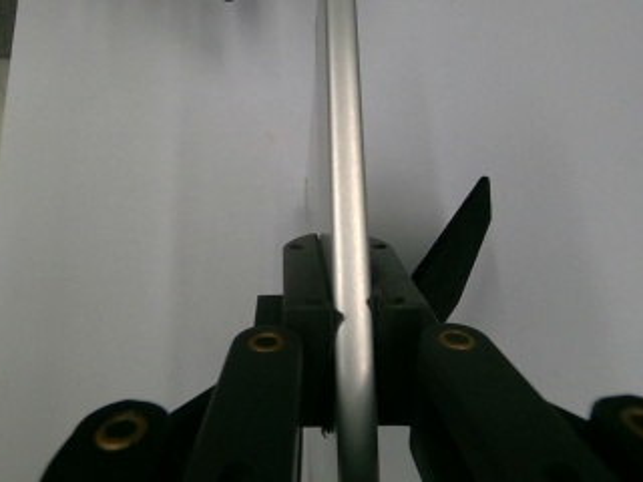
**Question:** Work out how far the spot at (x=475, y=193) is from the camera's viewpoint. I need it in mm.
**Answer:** Somewhere near 249 mm.

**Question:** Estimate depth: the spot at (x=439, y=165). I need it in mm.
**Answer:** The spot at (x=439, y=165) sits about 257 mm away.

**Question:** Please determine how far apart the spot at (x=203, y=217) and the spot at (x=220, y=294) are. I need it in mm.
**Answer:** It comes to 45 mm.

